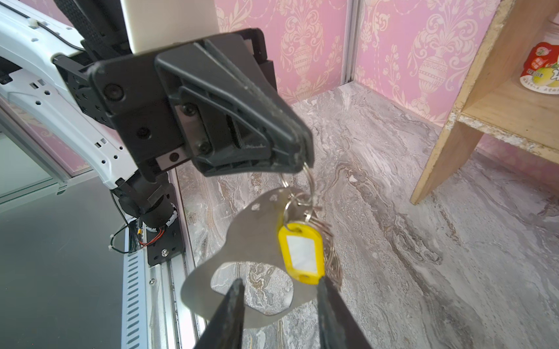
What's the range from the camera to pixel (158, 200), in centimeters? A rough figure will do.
46 centimeters
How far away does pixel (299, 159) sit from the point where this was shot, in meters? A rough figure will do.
0.08 meters
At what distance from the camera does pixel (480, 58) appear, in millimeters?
269 millimeters
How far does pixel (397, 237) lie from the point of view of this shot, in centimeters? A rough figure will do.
43 centimeters
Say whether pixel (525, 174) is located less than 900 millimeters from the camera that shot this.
Yes
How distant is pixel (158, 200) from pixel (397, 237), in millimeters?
481 millimeters
